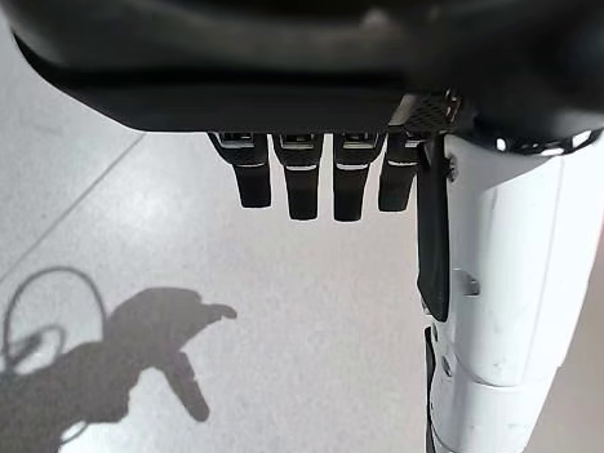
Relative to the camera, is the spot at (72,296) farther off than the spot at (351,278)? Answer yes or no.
No
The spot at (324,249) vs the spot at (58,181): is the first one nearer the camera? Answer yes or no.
No
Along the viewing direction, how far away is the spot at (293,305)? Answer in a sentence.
The distance between the lens and the spot at (293,305) is 60.2 centimetres.
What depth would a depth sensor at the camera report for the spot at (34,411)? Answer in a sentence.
Measured from the camera, the spot at (34,411) is 42.9 centimetres away.
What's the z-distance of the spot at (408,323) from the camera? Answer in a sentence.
In camera coordinates, the spot at (408,323) has a depth of 67.9 centimetres.
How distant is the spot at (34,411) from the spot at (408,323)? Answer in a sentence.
From the spot at (408,323) to the spot at (34,411) it is 51.2 centimetres.
